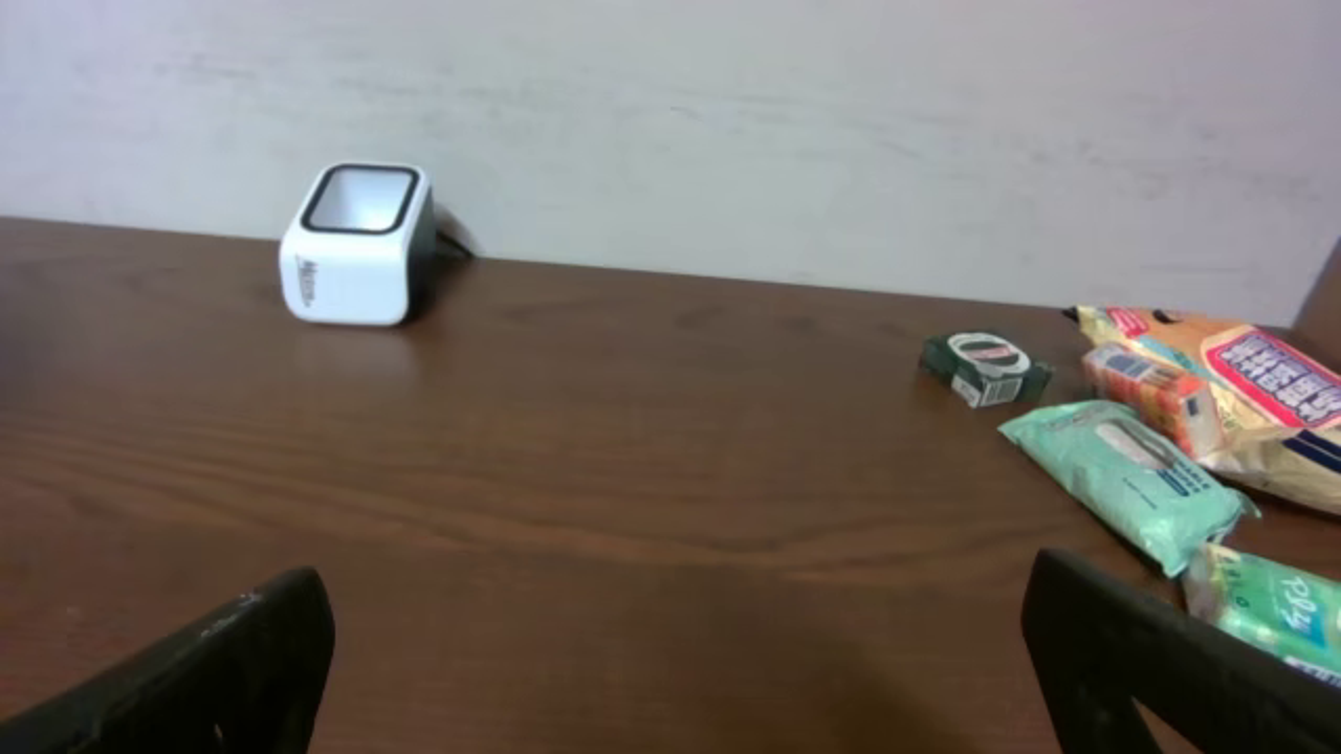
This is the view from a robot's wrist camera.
Is the small green box located at (975, 359) too wide for a 2 inches grip?
(1) No
(2) Yes
2
What displacement of the small teal packet located at (1111, 459), in camera-frame left/right, up/down and forward/back, would make it coincide with the small green box located at (975, 359)?
(1) 1.3 inches to the right, 2.3 inches up, 3.7 inches forward
(2) 1.3 inches to the left, 2.3 inches down, 3.7 inches forward
(3) 1.3 inches to the right, 2.3 inches down, 3.7 inches forward
(4) 1.3 inches to the left, 2.3 inches up, 3.7 inches forward
4
